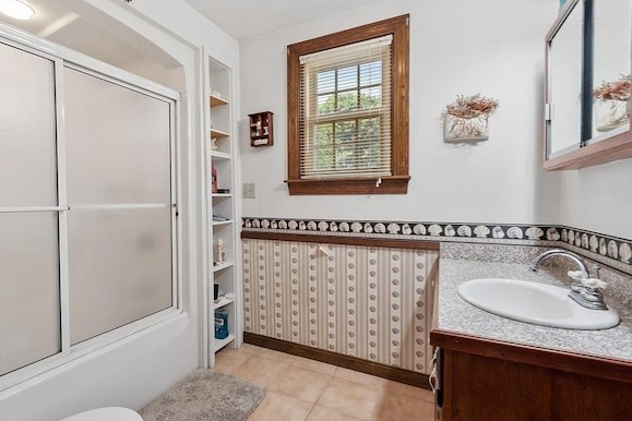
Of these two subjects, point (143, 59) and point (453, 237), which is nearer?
point (453, 237)

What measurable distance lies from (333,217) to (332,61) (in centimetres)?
117

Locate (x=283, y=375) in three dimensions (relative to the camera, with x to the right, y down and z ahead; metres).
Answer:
(-0.23, 1.17, 2.04)

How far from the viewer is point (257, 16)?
82.7 inches

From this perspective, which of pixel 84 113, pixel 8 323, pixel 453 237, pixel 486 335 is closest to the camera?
pixel 486 335

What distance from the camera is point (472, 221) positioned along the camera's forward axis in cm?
178

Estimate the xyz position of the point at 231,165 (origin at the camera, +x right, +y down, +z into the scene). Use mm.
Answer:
(-703, -379, 2369)

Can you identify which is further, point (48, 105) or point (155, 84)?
point (155, 84)

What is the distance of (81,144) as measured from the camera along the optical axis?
1.46m

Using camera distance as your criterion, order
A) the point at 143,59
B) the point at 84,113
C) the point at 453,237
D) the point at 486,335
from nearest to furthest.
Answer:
1. the point at 486,335
2. the point at 84,113
3. the point at 453,237
4. the point at 143,59

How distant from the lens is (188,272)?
6.65 ft

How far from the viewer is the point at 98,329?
1.55 meters

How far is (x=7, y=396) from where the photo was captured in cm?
114

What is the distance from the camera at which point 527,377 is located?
30.5 inches

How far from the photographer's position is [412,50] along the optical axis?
1886 mm

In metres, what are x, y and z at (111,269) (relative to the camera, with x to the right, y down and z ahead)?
(-1.16, 0.34, 1.62)

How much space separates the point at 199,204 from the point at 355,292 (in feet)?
4.26

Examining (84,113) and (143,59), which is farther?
(143,59)

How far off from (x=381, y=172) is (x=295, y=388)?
1.56m

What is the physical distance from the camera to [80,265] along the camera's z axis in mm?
1463

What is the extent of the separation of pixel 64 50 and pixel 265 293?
6.48ft

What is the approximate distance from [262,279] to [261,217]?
1.72 feet

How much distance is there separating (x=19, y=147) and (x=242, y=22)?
1669 mm
